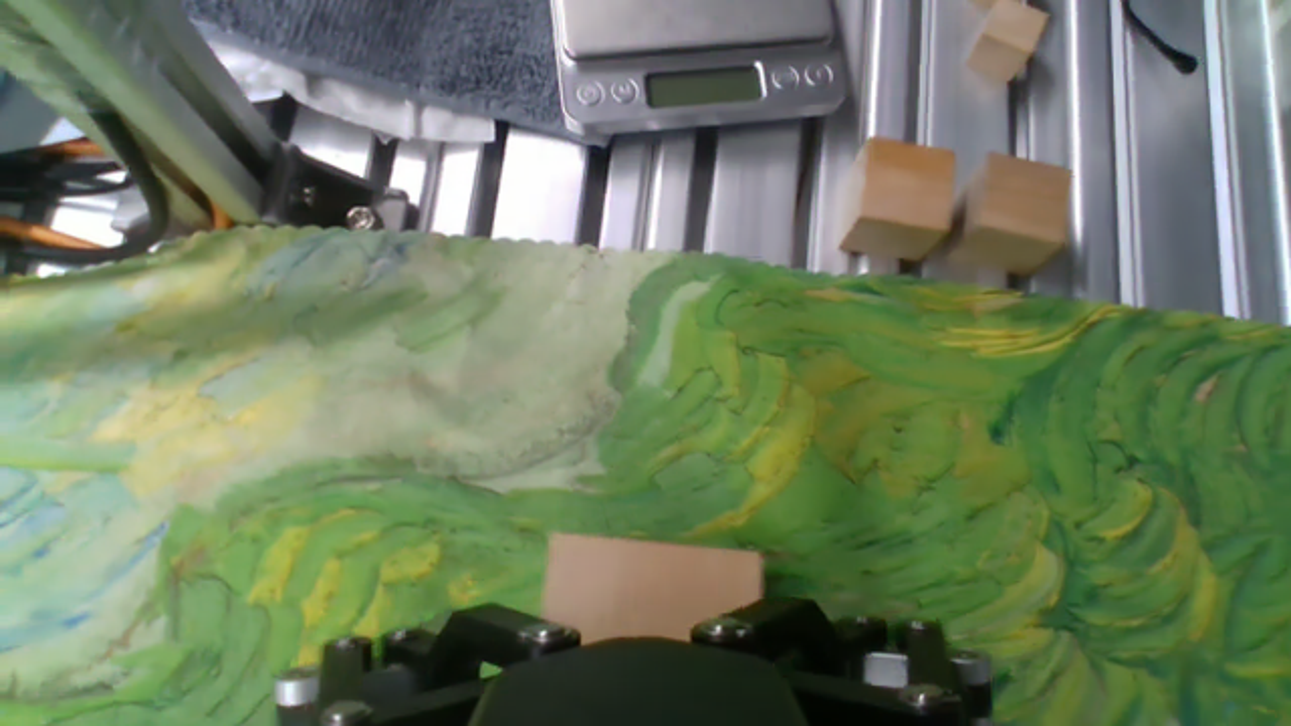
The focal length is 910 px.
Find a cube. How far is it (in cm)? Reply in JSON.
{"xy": [1015, 230], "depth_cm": 31.4}
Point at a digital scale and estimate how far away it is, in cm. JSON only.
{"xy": [674, 63], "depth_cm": 33.7}
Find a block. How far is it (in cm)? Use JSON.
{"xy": [630, 587], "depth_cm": 24.5}
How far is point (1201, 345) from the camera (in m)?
0.335
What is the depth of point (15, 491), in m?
0.300
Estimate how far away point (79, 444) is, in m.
0.304
